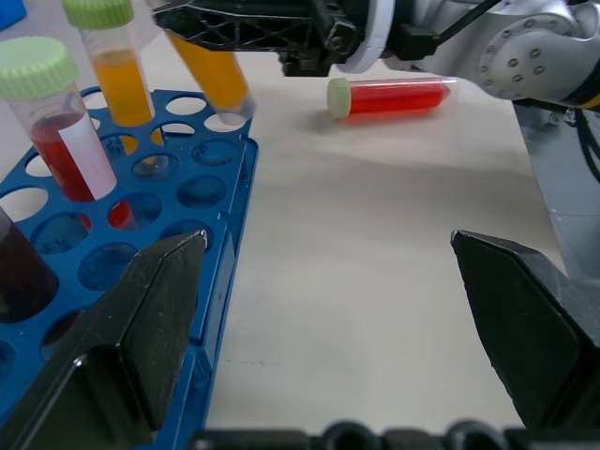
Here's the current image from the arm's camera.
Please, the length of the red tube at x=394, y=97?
Approx. 107 mm
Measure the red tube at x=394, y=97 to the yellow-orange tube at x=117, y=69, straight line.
Approx. 220 mm
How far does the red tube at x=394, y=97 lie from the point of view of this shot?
Approx. 324 mm
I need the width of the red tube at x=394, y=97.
Approx. 30 mm
